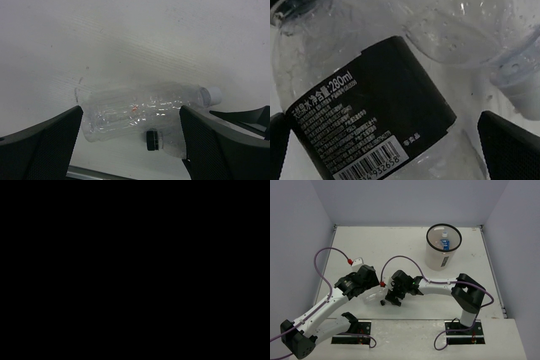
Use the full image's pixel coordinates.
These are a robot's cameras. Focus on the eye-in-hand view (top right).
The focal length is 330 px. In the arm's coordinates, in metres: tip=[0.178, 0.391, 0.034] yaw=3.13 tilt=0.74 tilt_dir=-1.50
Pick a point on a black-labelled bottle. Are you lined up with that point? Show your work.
Black-labelled bottle: at (376, 135)
Going straight down, the gripper lands at: (383, 113)
Error right in the picture ≈ 0.000 m
Error up in the picture ≈ 0.001 m
Picture right, in the arm's axes = (cos(yaw), sin(yaw)) = (cos(3.13), sin(3.13)) = (-1.000, 0.012)
Picture up, in the arm's axes = (-sin(yaw), cos(yaw)) = (-0.012, -1.000)
Move = error right * picture right + error up * picture up = 0.000 * (-1.000, 0.012) + 0.001 * (-0.012, -1.000) = (0.000, -0.001) m
New position = tip + move = (0.178, 0.391) + (0.000, -0.001) = (0.178, 0.390) m
Distance to move = sqrt(0.000^2 + (-0.001)^2) = 0.001 m
Lined up (within 0.02 m)? 0.001 < 0.02, so yes
